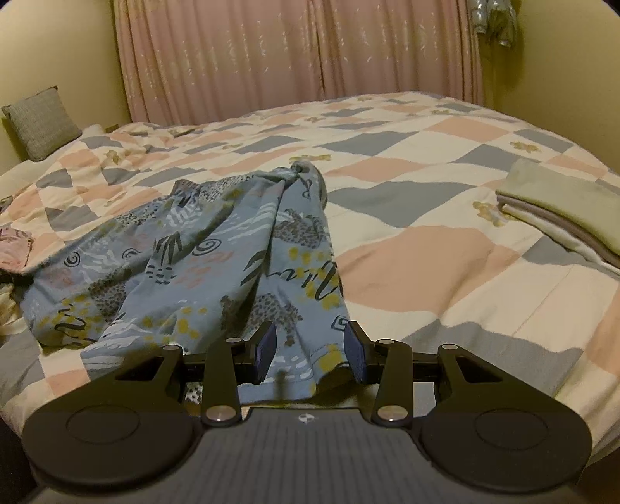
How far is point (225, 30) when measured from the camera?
140.5cm

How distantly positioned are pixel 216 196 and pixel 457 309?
12.71 inches

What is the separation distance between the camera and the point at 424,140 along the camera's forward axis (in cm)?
51.0

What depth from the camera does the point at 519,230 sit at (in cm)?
25.9

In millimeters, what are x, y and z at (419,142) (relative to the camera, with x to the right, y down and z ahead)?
(220, -242, 508)

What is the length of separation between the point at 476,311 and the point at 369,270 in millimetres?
99

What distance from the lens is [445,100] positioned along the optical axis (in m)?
1.096

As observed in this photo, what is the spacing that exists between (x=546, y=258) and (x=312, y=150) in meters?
0.477

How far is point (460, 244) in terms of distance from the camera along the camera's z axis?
0.827 ft

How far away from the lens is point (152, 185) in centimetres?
56.8

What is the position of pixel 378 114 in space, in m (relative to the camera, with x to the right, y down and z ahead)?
(0.249, -0.536, 0.909)

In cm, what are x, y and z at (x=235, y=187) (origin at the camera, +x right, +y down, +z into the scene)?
(-9.9, -10.3, 36.8)

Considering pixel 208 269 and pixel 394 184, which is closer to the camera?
pixel 208 269

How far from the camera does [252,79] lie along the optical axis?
5.409 feet

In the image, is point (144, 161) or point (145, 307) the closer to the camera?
point (145, 307)

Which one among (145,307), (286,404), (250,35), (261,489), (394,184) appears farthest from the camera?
(250,35)

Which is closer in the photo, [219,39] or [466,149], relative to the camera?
[466,149]

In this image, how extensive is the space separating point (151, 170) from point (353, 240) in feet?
2.349

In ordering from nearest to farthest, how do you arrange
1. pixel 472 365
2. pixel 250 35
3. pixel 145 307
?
pixel 472 365 → pixel 145 307 → pixel 250 35

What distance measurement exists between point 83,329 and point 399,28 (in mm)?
2197

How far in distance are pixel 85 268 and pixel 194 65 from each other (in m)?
1.931

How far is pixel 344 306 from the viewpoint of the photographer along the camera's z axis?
0.692 ft

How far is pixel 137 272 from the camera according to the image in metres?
0.301
